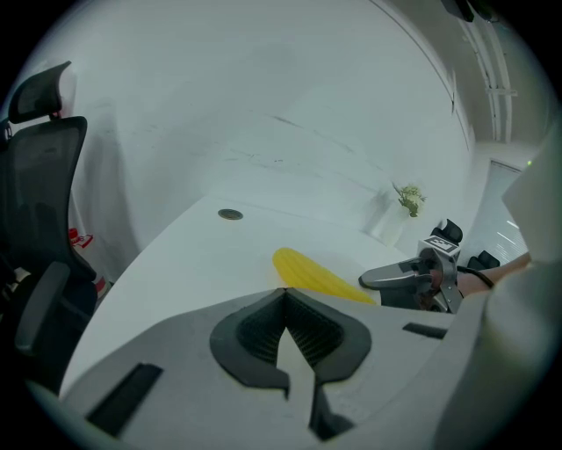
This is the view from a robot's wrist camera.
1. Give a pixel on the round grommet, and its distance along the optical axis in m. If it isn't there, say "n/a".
(230, 213), 0.366 m
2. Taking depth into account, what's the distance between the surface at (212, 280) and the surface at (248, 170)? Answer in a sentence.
The distance of the surface at (212, 280) from the surface at (248, 170) is about 0.375 m.
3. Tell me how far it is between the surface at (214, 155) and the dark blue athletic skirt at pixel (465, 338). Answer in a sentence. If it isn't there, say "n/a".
n/a
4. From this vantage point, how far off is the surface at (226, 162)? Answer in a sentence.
In this image, the depth of the surface at (226, 162) is roughly 0.400 m.
